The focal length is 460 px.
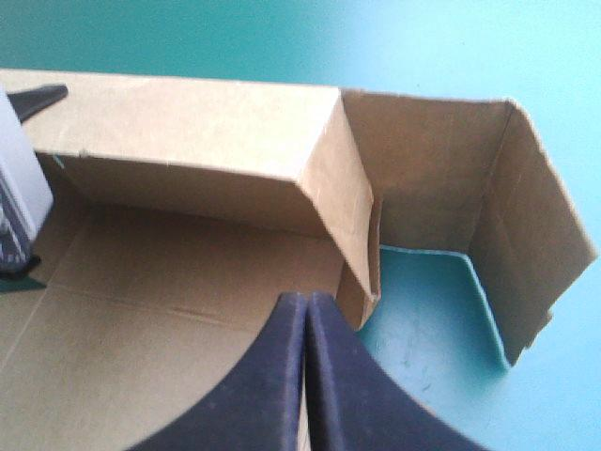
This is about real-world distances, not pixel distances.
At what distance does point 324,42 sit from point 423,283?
1.061 feet

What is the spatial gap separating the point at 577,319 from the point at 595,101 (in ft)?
0.768

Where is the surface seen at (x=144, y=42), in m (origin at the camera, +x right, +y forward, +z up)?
(-0.197, 0.592, 0.204)

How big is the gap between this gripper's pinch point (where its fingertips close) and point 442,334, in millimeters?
270

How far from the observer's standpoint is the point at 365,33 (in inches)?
22.18

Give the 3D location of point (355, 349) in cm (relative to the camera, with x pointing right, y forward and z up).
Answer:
(1.1, 9.0, -2.8)

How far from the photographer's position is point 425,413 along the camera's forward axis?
2.75 inches

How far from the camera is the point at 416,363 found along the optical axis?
35.2 centimetres

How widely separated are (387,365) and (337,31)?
1.311 feet

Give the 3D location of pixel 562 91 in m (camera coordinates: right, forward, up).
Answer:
(0.267, 0.474, 0.114)

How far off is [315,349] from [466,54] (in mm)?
506

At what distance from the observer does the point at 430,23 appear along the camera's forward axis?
0.558 m

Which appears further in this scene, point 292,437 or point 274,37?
point 274,37

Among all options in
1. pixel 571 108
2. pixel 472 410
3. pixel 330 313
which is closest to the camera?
pixel 330 313

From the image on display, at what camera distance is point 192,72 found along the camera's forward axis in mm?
556

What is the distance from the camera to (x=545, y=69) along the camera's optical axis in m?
0.494

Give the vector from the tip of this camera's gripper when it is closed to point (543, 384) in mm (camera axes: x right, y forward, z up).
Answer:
(171, 208, -96)

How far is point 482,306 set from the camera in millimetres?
367

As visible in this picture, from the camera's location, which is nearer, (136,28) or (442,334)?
(442,334)

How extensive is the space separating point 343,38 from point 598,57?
0.276 metres

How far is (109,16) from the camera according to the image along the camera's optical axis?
0.630 metres

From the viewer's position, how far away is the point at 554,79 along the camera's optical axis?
48.4 cm

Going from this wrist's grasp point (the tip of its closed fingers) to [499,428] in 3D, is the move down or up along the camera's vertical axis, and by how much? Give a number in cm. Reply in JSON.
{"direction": "down", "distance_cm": 12.2}

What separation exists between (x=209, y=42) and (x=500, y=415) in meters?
0.499

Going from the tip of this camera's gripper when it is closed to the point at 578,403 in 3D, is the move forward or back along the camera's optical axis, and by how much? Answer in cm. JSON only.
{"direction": "forward", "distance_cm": 19.9}

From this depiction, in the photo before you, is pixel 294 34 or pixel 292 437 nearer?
pixel 292 437

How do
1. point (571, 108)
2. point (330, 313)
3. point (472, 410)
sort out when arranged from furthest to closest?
1. point (571, 108)
2. point (472, 410)
3. point (330, 313)
